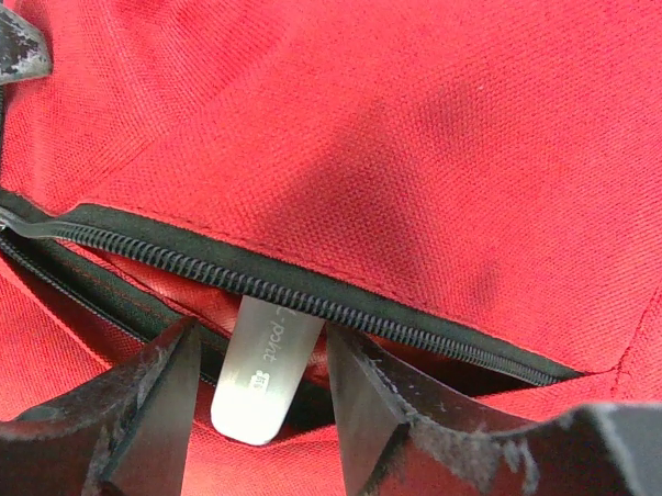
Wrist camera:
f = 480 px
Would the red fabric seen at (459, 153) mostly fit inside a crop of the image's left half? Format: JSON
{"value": "no"}
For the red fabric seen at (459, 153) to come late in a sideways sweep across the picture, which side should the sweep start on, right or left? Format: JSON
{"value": "left"}
